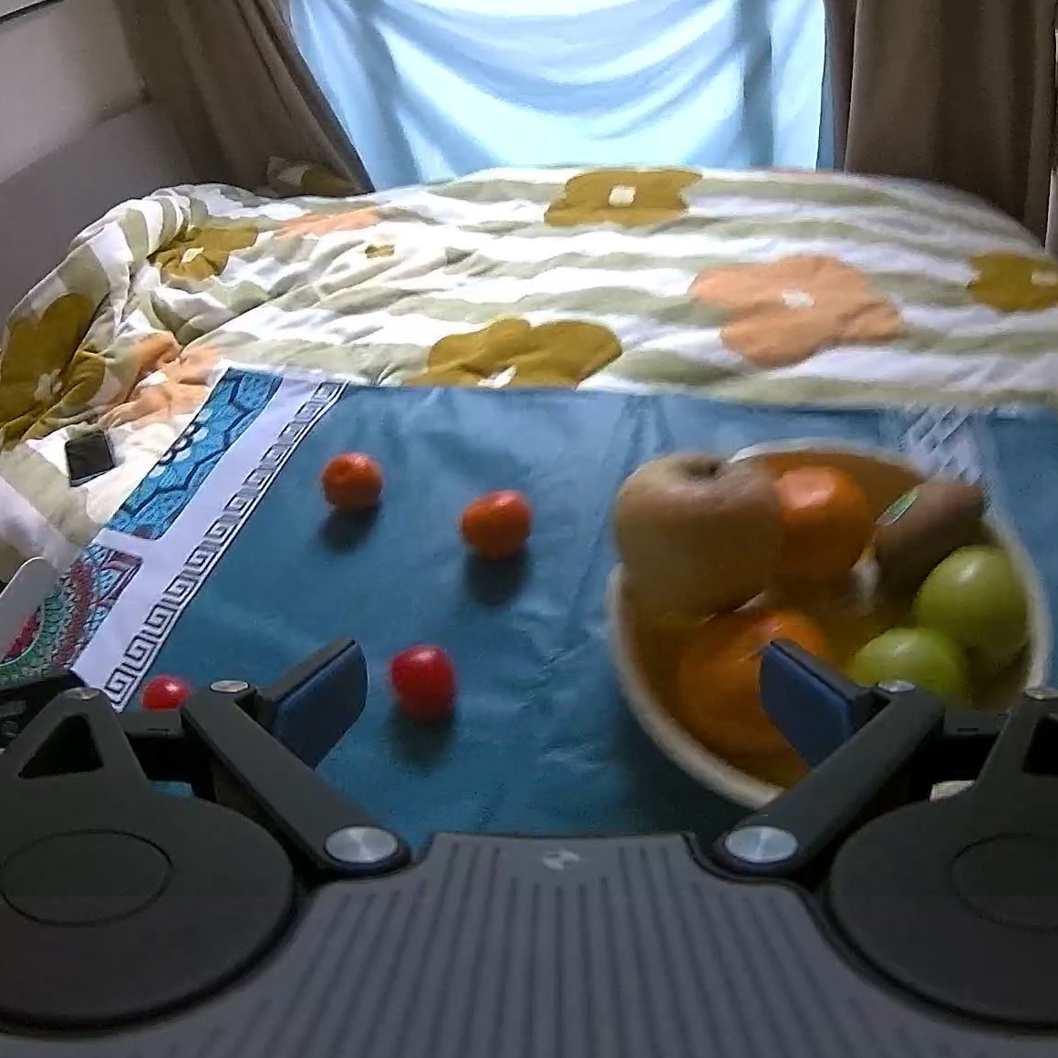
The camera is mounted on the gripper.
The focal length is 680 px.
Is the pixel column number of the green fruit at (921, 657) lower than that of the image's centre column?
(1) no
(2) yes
(1) no
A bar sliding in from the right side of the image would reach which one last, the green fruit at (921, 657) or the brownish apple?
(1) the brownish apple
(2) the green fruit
(1) the brownish apple
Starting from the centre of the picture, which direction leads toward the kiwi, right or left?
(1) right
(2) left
(1) right
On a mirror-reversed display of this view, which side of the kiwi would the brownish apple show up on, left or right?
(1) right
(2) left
(1) right
